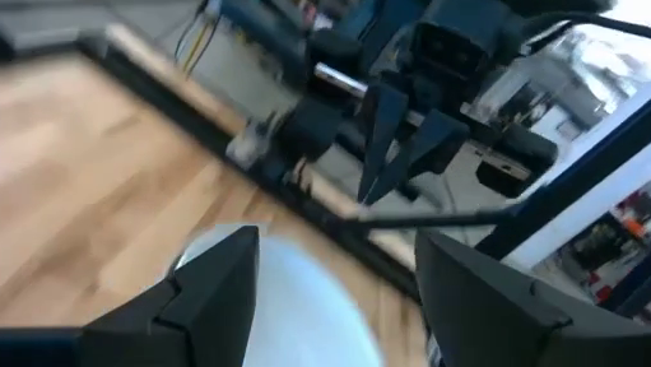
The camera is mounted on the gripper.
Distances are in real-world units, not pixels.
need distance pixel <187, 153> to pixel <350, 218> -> 28.9 cm.
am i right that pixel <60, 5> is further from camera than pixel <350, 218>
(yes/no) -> Yes.
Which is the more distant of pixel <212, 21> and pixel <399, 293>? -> Pixel <212, 21>.
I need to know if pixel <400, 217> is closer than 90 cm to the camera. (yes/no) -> Yes.
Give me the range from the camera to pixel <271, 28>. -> 93.4 cm.
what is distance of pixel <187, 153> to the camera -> 62.2 cm.
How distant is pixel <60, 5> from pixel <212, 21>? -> 189.0 cm.
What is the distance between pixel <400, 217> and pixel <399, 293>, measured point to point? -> 13.9 cm.
